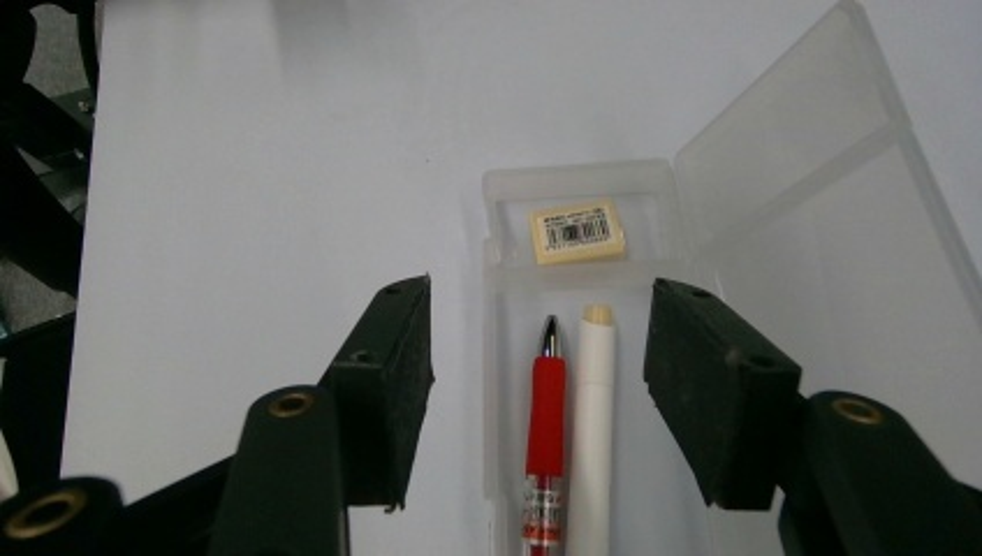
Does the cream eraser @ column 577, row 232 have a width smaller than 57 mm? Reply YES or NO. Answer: YES
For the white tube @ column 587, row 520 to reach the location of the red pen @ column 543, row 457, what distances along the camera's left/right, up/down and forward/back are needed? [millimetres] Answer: left by 13 mm; up by 19 mm; forward by 2 mm
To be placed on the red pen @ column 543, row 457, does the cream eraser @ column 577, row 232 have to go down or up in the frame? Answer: down
